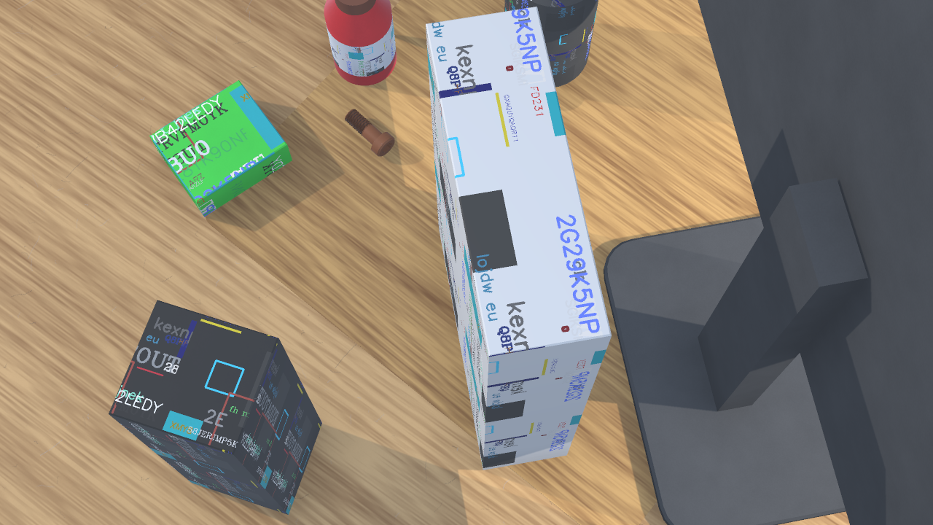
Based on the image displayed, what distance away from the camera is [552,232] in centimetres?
60.9

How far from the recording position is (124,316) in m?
0.903

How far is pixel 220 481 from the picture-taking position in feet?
2.607

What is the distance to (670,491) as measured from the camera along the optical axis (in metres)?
0.848

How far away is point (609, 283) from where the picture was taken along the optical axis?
2.953 feet

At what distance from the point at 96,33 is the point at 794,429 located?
0.610 metres

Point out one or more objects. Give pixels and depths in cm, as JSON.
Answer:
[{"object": "box", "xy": [513, 236], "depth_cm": 60.8}]

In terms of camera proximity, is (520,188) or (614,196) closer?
(520,188)

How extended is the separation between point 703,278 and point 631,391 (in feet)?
0.326

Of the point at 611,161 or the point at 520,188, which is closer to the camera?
the point at 520,188

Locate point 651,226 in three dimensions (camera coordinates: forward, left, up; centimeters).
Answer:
(92.5, -13.8, 2.7)

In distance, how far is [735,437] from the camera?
0.861 meters

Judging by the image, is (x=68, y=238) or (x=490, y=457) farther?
(x=68, y=238)

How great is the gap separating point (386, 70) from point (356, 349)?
221 mm

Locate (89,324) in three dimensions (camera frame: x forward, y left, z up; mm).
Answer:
(901, 273, -45)

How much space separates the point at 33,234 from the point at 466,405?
347 mm

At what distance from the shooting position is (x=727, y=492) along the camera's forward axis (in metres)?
0.848

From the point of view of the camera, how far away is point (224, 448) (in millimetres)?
655
